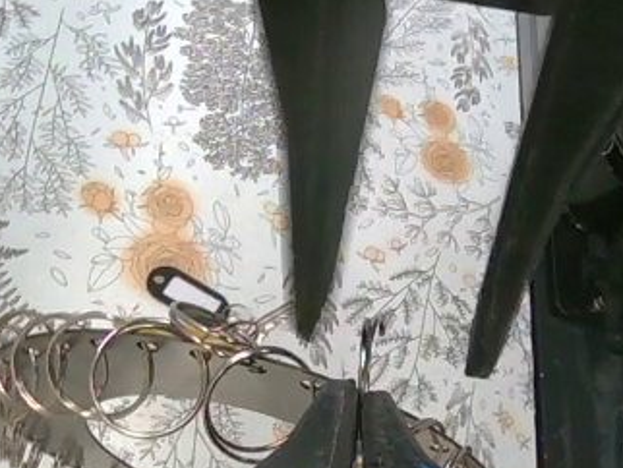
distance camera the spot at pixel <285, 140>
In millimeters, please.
127
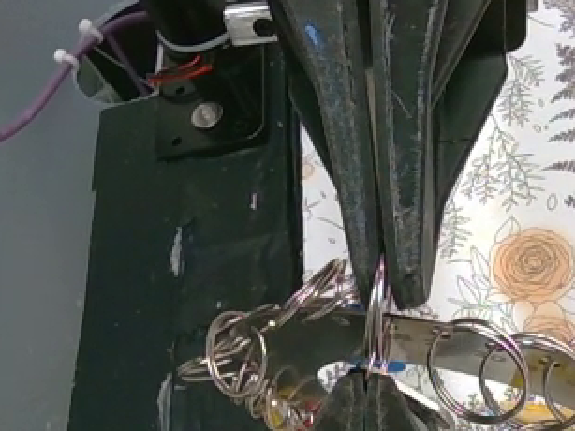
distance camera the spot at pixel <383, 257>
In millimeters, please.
137
